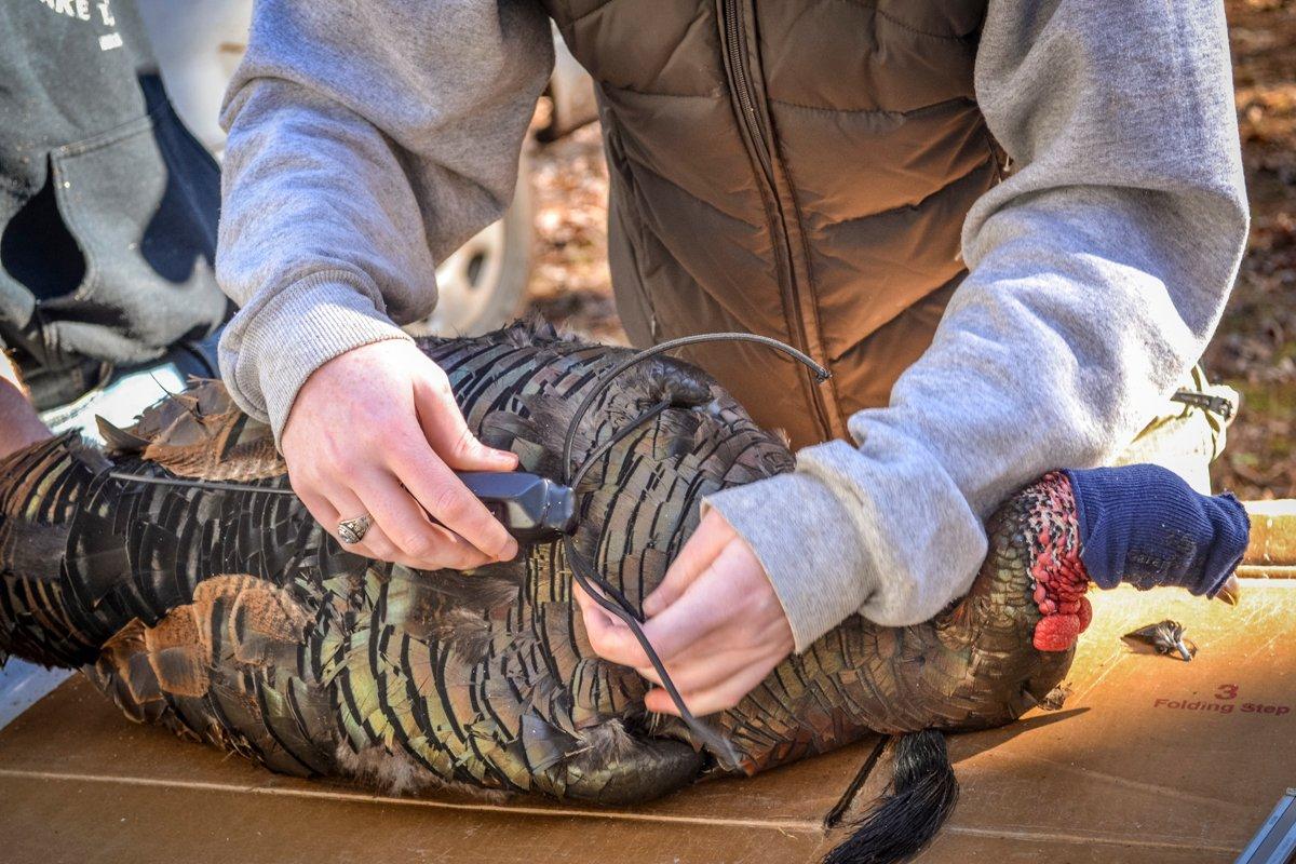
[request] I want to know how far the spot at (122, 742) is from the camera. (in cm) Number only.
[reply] 114.3
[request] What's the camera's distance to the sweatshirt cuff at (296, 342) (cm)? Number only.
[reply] 95.7
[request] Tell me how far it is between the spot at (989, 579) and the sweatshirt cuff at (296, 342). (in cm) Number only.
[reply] 38.3
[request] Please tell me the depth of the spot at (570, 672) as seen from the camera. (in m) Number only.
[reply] 0.967
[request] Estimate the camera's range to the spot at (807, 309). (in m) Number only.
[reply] 1.246
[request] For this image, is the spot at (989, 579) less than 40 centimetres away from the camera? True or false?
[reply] false
